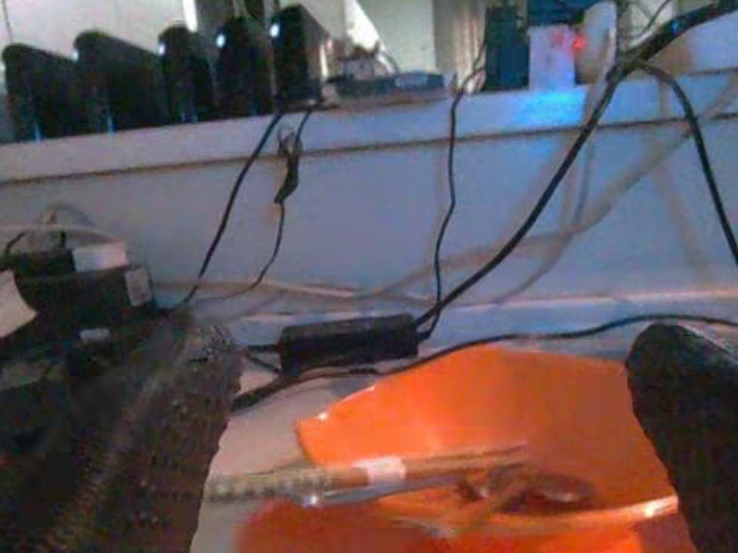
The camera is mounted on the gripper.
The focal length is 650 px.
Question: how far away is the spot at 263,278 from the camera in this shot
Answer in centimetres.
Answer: Roughly 64.6cm from the viewpoint.

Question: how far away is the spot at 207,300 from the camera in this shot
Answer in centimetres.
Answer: Roughly 65.8cm from the viewpoint.

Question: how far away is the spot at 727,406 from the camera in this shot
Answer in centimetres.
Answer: Roughly 7.4cm from the viewpoint.

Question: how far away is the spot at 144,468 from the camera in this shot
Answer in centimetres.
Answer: Roughly 6.8cm from the viewpoint.

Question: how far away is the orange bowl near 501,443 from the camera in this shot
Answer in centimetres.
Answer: Roughly 35.3cm from the viewpoint.

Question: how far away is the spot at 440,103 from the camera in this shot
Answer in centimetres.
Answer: Roughly 57.3cm from the viewpoint.

